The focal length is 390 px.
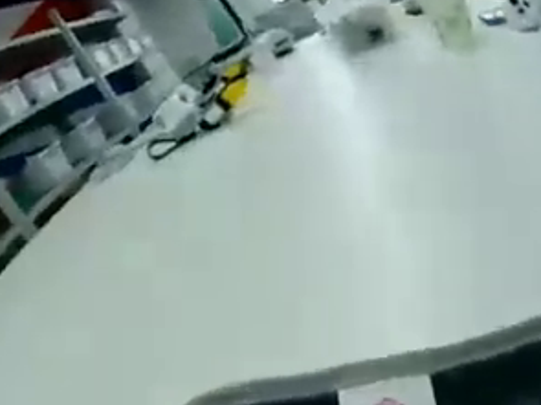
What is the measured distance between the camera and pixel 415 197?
0.224 m

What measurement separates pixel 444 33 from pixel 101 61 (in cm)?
350.3

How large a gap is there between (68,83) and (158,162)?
2633 millimetres

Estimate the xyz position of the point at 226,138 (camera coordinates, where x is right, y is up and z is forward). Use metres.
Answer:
(-0.064, 0.097, 0.579)

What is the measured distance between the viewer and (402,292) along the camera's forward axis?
0.165 m

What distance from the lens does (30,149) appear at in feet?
9.391

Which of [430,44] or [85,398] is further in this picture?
[430,44]

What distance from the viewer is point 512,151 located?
0.706 feet

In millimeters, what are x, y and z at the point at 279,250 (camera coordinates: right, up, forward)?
(6, -30, 243)

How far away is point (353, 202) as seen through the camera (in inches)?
9.90

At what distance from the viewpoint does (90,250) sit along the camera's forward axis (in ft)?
1.475

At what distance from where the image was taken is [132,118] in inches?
128.95

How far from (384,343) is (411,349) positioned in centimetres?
1.3

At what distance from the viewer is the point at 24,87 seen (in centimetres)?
228.6

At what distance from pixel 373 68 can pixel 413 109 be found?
23.2 centimetres

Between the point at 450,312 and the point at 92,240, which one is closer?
the point at 450,312

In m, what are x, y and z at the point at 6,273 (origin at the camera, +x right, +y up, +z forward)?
(-0.521, -0.126, 0.634)

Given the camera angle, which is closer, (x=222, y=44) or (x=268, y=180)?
(x=268, y=180)

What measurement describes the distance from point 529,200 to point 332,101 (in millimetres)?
337

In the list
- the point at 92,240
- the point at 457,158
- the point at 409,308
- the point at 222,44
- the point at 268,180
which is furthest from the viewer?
the point at 222,44

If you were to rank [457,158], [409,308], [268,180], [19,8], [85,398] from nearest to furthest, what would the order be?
[409,308]
[85,398]
[457,158]
[268,180]
[19,8]

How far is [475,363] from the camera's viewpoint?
110 millimetres

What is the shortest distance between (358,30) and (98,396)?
2.311 ft
